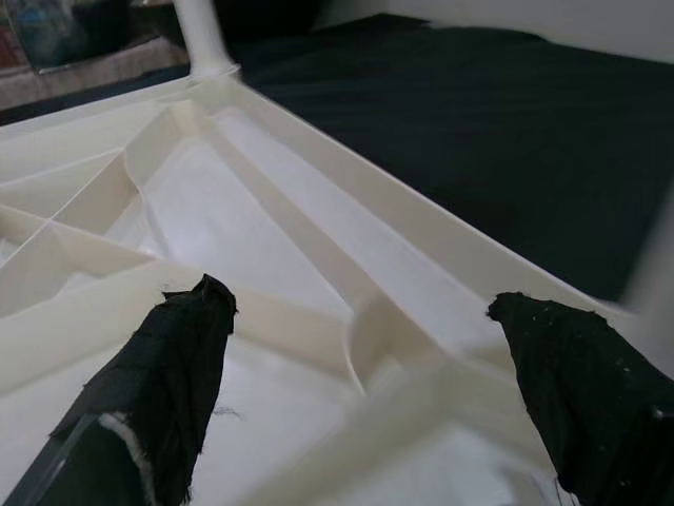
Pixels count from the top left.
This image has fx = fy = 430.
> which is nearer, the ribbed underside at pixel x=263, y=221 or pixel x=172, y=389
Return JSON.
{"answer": "pixel x=172, y=389"}
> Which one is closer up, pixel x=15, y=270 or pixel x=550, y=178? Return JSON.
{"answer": "pixel x=15, y=270"}
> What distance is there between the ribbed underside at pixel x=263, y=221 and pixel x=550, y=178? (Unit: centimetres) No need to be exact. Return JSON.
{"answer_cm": 17}
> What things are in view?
White ribbed plastic piece, upright white post, dark cloth, two gripper fingers
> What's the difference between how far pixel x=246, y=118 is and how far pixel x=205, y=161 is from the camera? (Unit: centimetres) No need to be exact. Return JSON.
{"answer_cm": 6}
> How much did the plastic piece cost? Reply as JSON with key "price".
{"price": "can't tell from the photo"}
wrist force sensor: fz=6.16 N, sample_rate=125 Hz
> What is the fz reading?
6.16 N
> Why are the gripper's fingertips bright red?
They aren't; they're black.
